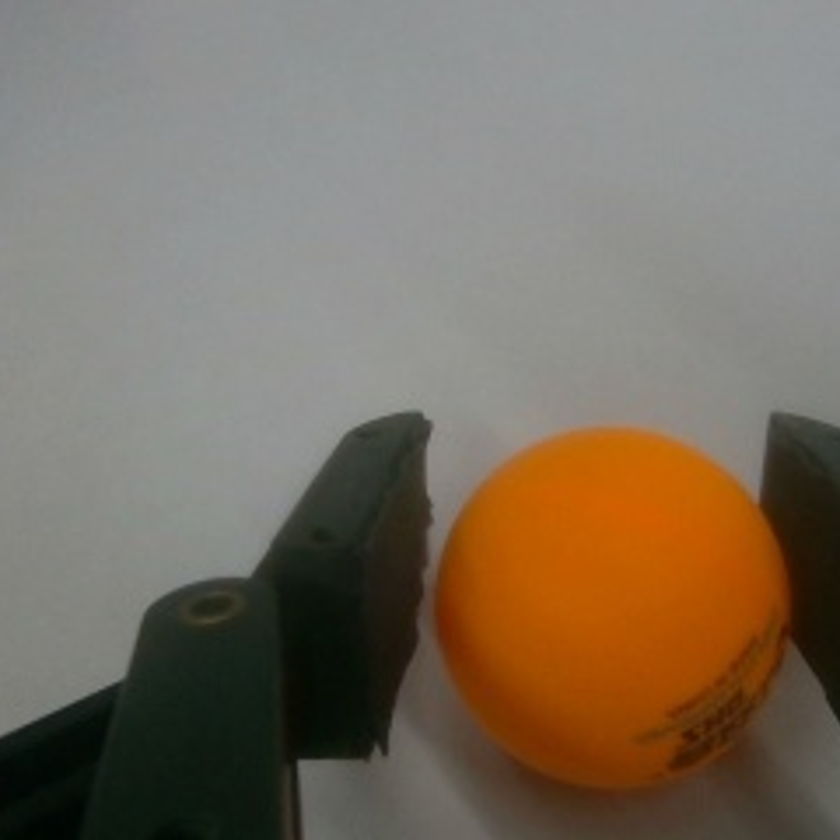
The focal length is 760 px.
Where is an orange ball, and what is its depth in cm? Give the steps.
Pixel: (610, 607)
Edges: (508, 753), (709, 463)
Apparent size = sqrt((709 - 508)^2 + (753 - 463)^2) = 353 px
Physical size: about 3.6 cm
Depth = focal length * physical size / apparent size = 760 * 3.6 / 353 = 7.8 cm
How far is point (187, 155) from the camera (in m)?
0.158
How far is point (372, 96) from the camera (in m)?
0.168
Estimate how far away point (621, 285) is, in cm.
14.2
